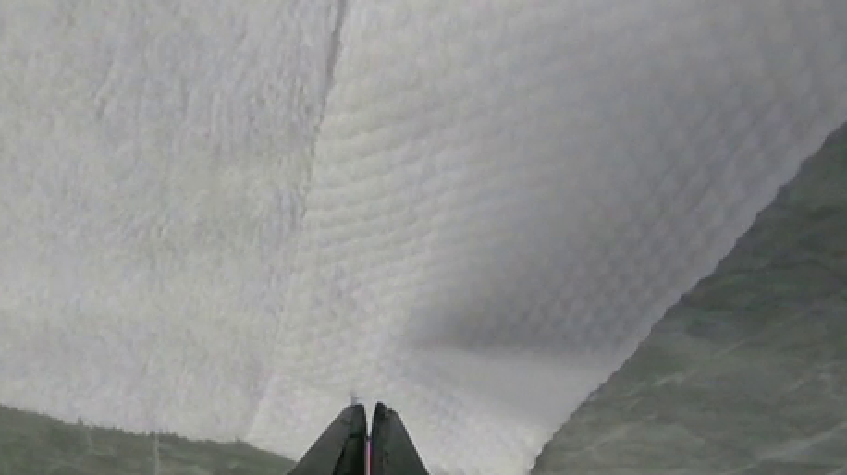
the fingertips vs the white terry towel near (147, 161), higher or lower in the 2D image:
lower
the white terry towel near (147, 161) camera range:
135 millimetres
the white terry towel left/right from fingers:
41 millimetres to the left
